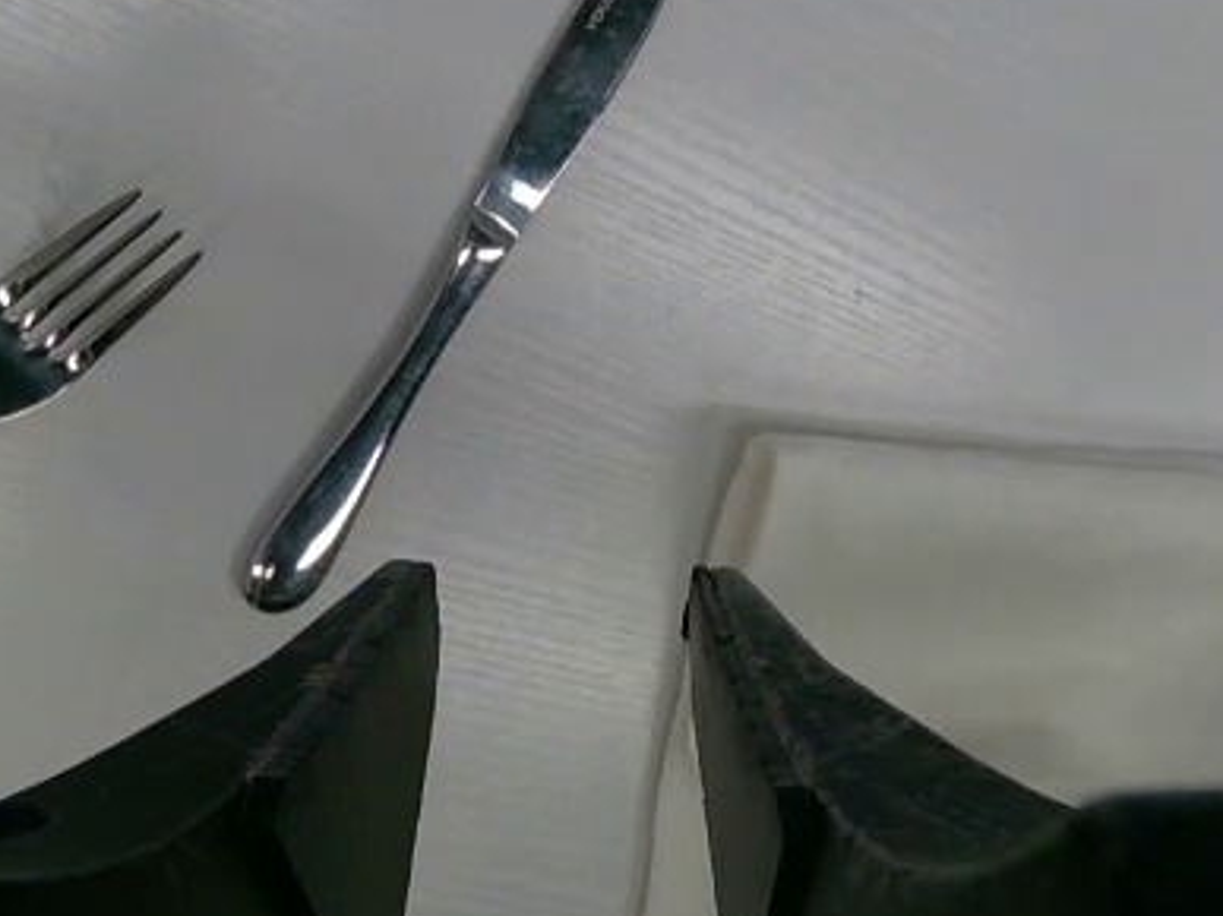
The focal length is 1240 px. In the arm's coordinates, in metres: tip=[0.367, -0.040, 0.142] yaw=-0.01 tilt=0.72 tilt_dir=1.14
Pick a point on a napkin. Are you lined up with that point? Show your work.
Napkin: at (1076, 592)
Spot straight below the gripper: (381, 388)
Offset right in the picture ≈ 0.192 m
Offset up in the picture ≈ -0.071 m
Picture right, in the arm's axes = (cos(yaw), sin(yaw)) = (cos(-0.01), sin(-0.01)) = (1.000, -0.010)
Picture up, in the arm's axes = (-sin(yaw), cos(yaw)) = (0.010, 1.000)
Move = offset right × picture right + offset up × picture up = 0.192 × (1.000, -0.010) + (-0.071) × (0.010, 1.000) = (0.191, -0.073) m
Goal = tip + move = (0.367, -0.040) + (0.191, -0.073) = (0.558, -0.113) m
Length of the move = √(0.191² + (-0.073)²) = 0.204 m
Lined up (within 0.02 m)? 0.204 ≥ 0.02, so no
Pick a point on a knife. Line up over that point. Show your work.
Knife: at (491, 244)
Spot straight below the gripper: (381, 388)
Offset right in the picture ≈ 0.026 m
Offset up in the picture ≈ 0.030 m
Picture right, in the arm's axes = (cos(yaw), sin(yaw)) = (cos(-0.01), sin(-0.01)) = (1.000, -0.010)
Picture up, in the arm's axes = (-sin(yaw), cos(yaw)) = (0.010, 1.000)
Move = offset right × picture right + offset up × picture up = 0.026 × (1.000, -0.010) + 0.030 × (0.010, 1.000) = (0.026, 0.030) m
Goal = tip + move = (0.367, -0.040) + (0.026, 0.030) = (0.393, -0.010) m
Length of the move = √(0.026² + 0.030²) = 0.040 m
Lined up before moving (within 0.02 m)? 0.040 ≥ 0.02, so no
